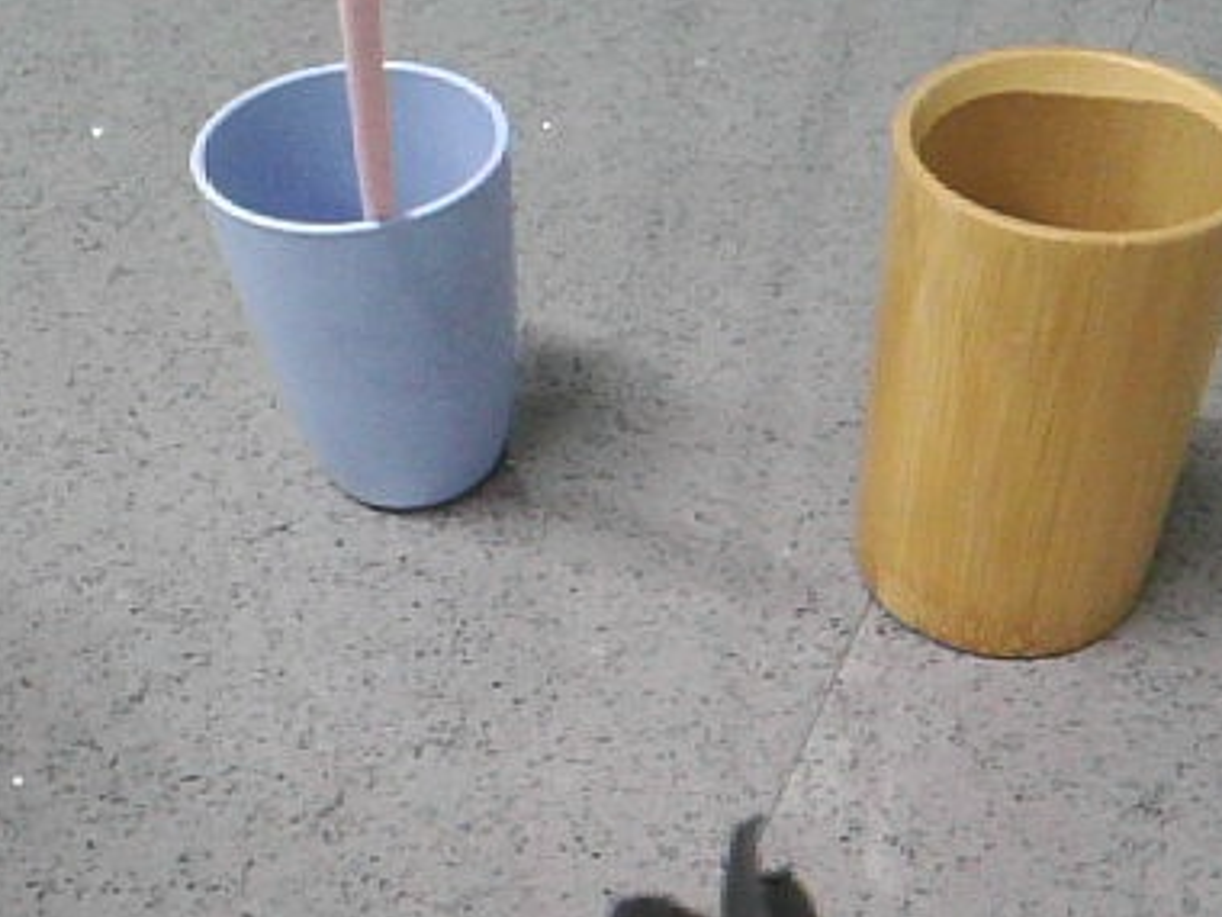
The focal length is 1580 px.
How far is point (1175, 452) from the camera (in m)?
0.384
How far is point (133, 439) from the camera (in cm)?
48.4
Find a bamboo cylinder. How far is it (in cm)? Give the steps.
Location: (1075, 194)
Edges: (1035, 655), (1090, 53)
Size in pixels = sqrt((1090 - 1035)^2 + (655 - 53)^2) = 605 px
True size ≈ 14.9 cm
Distance from the camera = focal length * true size / size in pixels = 1580 * 14.9 / 605 = 38.9 cm
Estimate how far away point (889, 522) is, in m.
0.406
